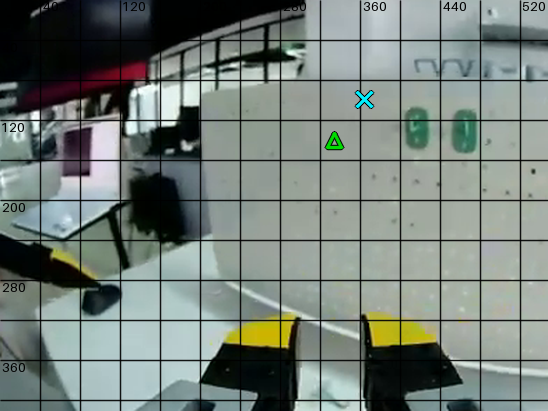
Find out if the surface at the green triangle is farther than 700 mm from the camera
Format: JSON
{"value": false}
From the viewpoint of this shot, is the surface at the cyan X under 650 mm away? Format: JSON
{"value": true}
